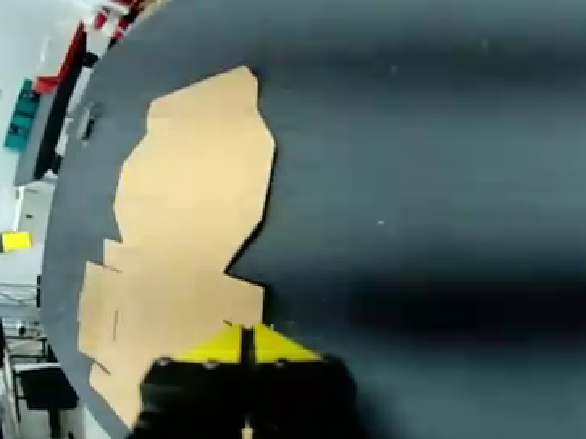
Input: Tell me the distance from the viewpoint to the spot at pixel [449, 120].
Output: 17.4 cm
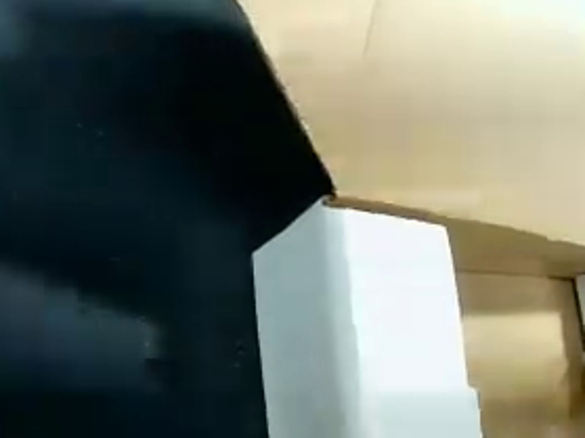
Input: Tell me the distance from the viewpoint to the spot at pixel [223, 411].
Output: 11.2 cm
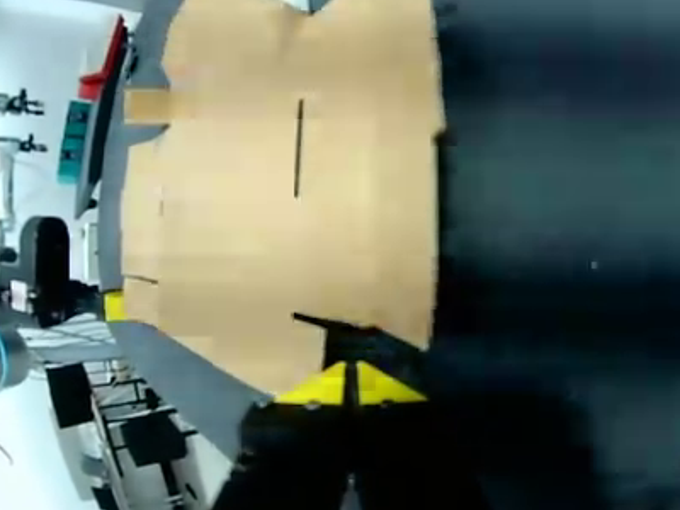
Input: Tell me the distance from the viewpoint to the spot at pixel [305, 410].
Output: 7.9 cm
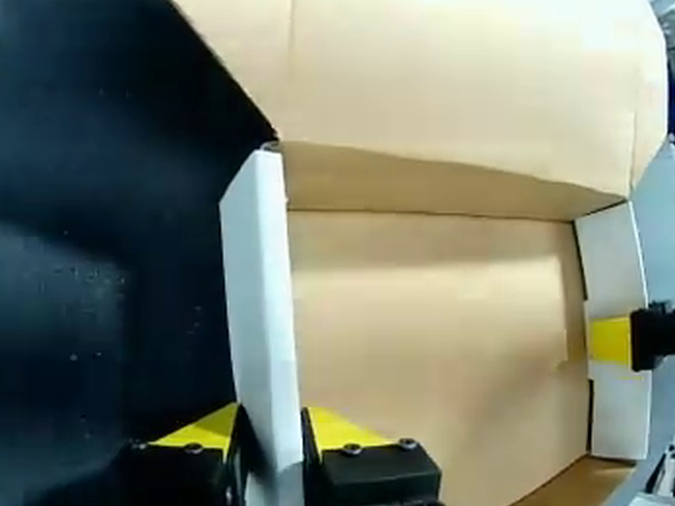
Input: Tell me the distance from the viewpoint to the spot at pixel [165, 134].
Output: 11.0 cm
